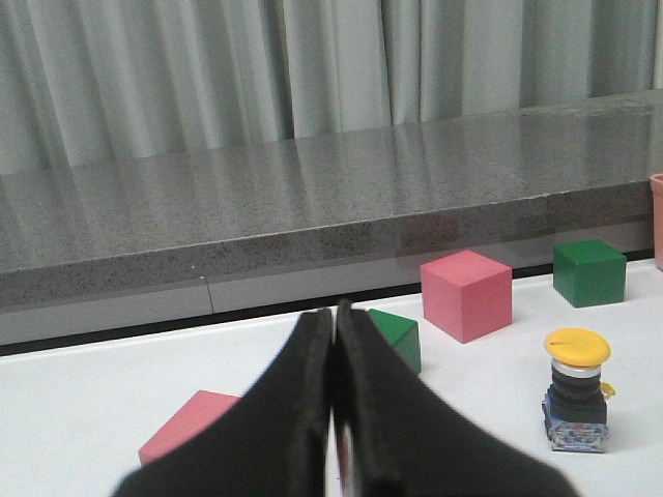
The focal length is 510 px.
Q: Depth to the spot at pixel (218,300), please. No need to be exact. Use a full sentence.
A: From where the picture was taken, the spot at pixel (218,300) is about 566 millimeters away.
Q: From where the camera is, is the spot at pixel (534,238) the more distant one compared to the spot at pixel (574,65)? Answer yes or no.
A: no
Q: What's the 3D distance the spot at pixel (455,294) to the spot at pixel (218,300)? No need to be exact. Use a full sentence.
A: distance from the spot at pixel (455,294) to the spot at pixel (218,300) is roughly 261 millimeters
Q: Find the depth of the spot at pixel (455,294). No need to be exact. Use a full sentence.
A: The scene depth at the spot at pixel (455,294) is 463 millimeters.
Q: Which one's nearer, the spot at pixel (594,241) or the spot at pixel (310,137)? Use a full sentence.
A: In the comparison between the spot at pixel (594,241) and the spot at pixel (310,137), the closer to the camera is the spot at pixel (594,241).
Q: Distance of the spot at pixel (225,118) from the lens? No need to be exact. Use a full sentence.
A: The camera sees the spot at pixel (225,118) at a depth of 1122 millimeters.
